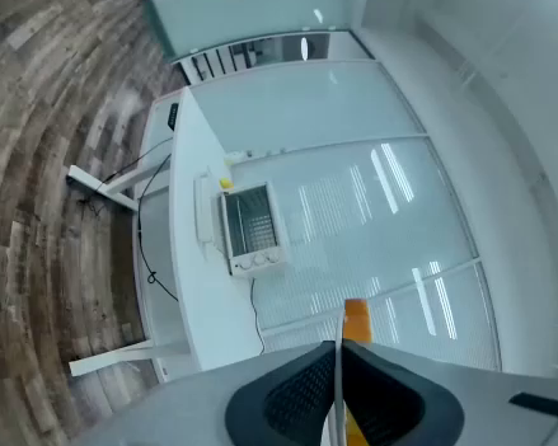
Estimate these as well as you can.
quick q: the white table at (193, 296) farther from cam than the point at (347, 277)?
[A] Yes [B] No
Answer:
[B] No
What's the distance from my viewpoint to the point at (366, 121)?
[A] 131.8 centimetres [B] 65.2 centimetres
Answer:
[A] 131.8 centimetres
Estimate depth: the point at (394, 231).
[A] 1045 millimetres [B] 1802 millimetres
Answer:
[A] 1045 millimetres
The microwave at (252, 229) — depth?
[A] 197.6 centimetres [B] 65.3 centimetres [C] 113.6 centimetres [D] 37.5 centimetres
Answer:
[C] 113.6 centimetres
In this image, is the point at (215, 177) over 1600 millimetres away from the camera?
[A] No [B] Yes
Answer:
[A] No
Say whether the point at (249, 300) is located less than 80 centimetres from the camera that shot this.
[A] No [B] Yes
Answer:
[A] No
